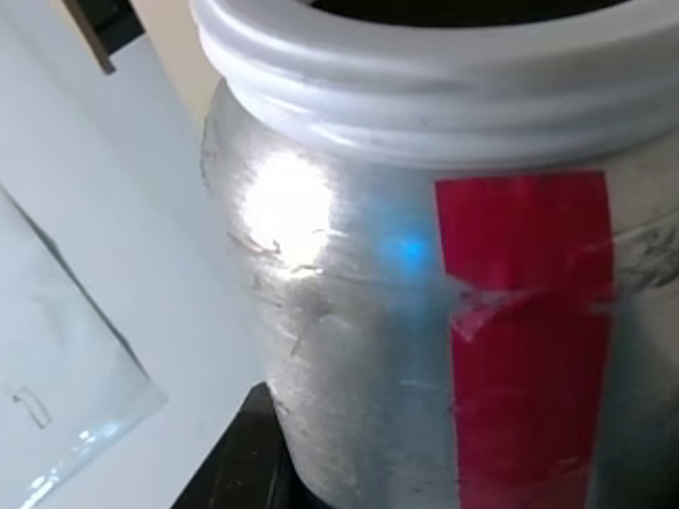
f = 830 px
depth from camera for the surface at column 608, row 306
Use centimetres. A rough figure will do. 6 cm
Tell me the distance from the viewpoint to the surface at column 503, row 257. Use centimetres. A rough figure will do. 6 cm
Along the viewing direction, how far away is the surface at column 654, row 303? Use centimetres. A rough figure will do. 6 cm
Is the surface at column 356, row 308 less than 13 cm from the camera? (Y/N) Y
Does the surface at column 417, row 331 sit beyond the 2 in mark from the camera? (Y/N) Y
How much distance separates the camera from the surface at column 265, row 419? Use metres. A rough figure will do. 0.10 m
